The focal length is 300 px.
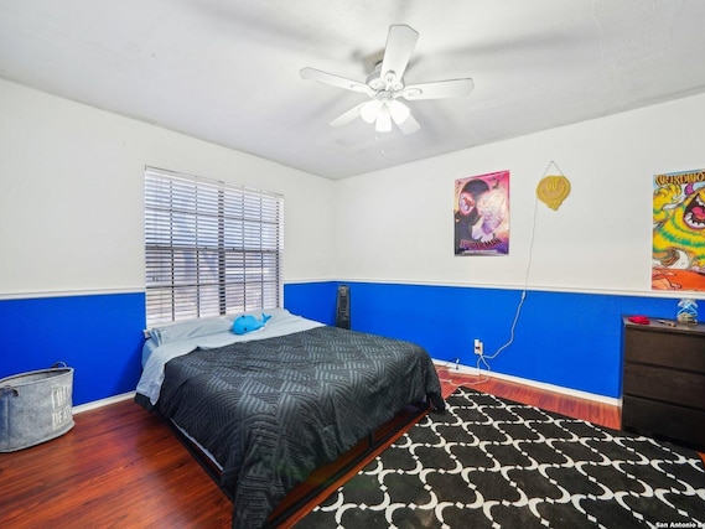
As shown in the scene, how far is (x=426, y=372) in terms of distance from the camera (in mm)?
2465

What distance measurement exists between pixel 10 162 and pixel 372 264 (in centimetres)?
354

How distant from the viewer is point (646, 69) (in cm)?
193

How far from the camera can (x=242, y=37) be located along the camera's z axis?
1761 mm

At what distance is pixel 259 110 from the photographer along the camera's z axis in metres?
2.59

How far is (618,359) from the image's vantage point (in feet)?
8.18

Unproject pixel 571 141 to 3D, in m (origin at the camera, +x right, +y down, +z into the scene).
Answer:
(2.07, -1.15, 2.72)

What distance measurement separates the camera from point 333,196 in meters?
4.77

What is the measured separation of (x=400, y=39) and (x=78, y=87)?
8.04 feet

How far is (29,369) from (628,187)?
503 cm

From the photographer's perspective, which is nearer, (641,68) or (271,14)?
(271,14)

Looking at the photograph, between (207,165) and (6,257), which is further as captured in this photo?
(207,165)

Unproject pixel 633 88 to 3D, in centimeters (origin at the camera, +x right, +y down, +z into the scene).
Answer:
(211, -131, 214)

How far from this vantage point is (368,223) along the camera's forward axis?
14.3 ft

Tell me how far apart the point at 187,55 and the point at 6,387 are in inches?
96.5

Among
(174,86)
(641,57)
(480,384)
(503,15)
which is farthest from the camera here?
(480,384)

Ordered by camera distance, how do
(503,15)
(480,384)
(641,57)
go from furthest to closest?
(480,384)
(641,57)
(503,15)

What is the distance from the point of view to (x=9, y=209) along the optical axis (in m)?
2.30

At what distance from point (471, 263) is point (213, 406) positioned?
9.29 feet

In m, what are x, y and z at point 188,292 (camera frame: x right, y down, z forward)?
(-1.70, 0.30, 3.21)

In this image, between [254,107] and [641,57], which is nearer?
[641,57]

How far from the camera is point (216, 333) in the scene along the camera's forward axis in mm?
3090

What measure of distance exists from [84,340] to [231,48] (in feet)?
8.39
